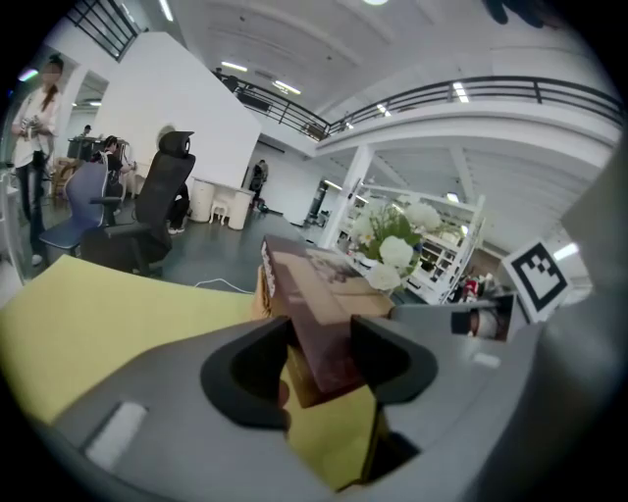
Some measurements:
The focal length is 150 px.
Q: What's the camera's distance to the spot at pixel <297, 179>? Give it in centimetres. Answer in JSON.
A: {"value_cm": 528.5}
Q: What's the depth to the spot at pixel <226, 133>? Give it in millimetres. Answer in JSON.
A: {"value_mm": 2078}
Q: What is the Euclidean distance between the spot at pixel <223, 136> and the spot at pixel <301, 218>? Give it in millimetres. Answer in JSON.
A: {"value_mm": 4158}
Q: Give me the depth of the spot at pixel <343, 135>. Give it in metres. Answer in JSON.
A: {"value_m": 2.923}
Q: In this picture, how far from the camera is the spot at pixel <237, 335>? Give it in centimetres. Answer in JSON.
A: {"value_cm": 6.2}
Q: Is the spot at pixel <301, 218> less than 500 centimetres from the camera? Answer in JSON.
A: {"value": false}
